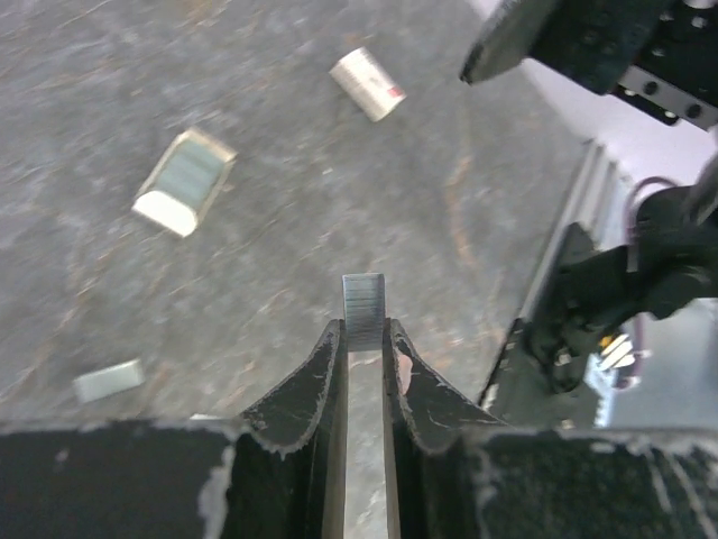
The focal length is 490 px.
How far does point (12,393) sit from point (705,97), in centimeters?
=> Roughly 31.3 cm.
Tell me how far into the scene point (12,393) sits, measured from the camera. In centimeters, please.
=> Roughly 20.2 cm.
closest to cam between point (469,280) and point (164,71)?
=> Point (164,71).
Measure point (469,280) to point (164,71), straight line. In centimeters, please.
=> Roughly 26.5 cm.
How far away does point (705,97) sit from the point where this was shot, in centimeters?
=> Roughly 19.7 cm.
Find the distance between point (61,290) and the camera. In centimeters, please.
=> Roughly 22.6 cm.
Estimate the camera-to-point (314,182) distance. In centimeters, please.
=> Roughly 33.8 cm.
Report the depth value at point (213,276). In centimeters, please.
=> Roughly 27.1 cm.
